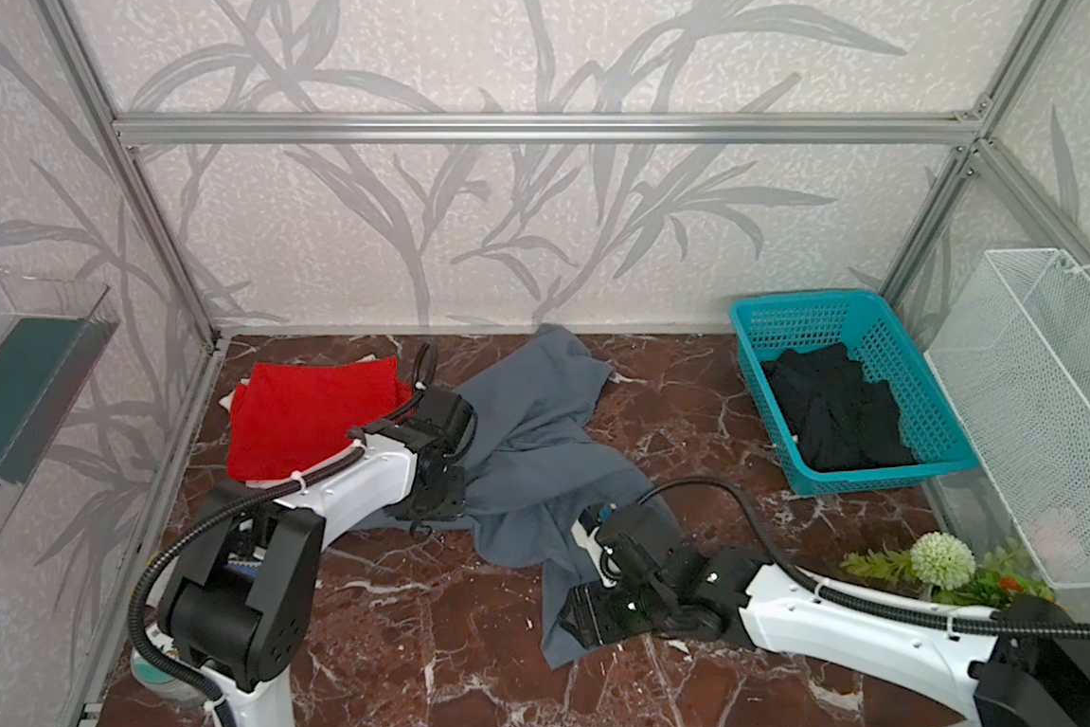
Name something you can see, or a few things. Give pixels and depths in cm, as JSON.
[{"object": "black t-shirt in basket", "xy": [836, 419], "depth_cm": 105.1}, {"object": "teal plastic basket", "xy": [848, 399], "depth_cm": 110.8}]
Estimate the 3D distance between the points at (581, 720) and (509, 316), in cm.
69.3
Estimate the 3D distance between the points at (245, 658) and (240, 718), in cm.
10.1
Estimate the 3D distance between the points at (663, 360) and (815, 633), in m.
0.710
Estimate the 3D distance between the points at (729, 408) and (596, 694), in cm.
51.0
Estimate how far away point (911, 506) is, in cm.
102.4
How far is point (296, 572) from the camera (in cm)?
50.1
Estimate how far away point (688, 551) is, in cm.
66.9
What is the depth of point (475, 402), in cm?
112.6
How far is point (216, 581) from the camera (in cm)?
51.2
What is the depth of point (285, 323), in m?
1.279
